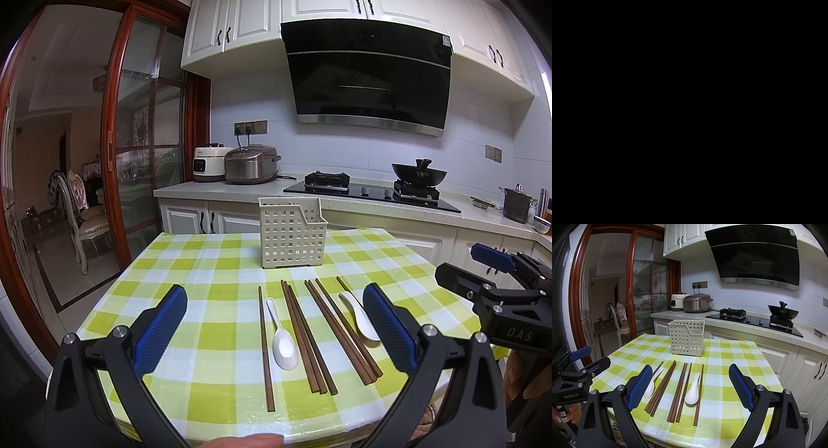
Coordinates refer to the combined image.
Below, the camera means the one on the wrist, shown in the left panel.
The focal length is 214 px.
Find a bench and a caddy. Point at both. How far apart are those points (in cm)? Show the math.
Bench: pixel (193, 271), depth ≈ 45.6 cm
Caddy: pixel (292, 238), depth ≈ 46.1 cm
Difference in the image plane ≈ 23.7 cm
Depth difference = 46.1 - 45.6 = 0.5 cm
Distance = √(difference in the image plane² + depth difference²) = √(23.7² + 0.5²) = 23.7 cm
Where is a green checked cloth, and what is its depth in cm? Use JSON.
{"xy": [207, 262], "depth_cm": 50.4}
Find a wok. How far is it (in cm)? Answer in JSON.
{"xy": [418, 172], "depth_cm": 76.3}
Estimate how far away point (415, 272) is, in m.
0.44
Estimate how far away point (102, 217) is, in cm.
177.9
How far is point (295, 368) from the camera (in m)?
0.23
